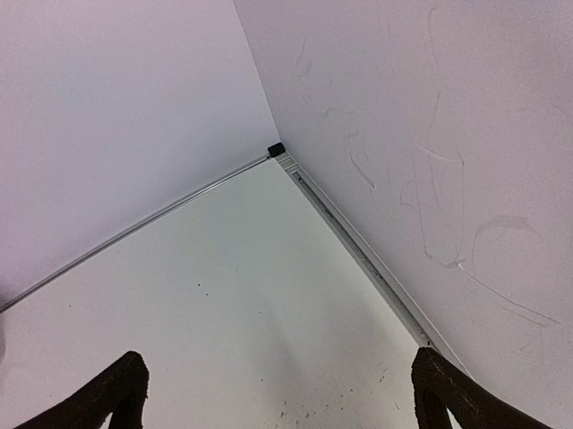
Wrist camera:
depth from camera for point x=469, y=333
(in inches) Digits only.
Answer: 8.8
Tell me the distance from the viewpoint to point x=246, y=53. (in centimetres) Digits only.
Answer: 48.1
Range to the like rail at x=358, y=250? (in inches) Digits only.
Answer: 15.0
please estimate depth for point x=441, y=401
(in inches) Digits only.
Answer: 2.6
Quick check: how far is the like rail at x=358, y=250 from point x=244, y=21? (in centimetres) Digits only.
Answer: 38.5
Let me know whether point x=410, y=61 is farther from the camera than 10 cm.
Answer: Yes.
